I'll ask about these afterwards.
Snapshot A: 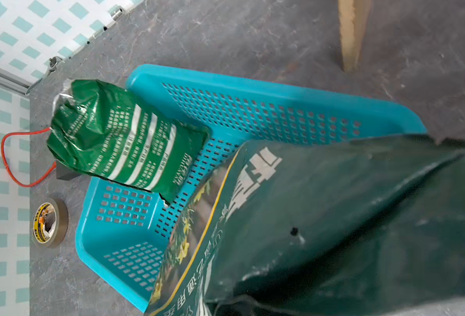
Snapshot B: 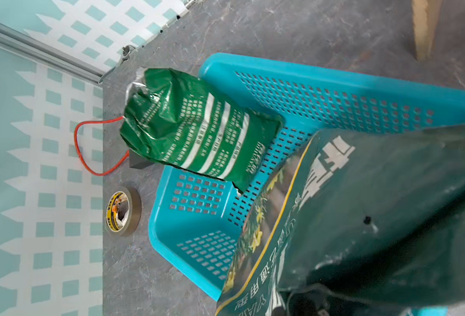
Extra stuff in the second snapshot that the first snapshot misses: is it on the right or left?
Left
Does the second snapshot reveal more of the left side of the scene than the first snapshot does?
Yes
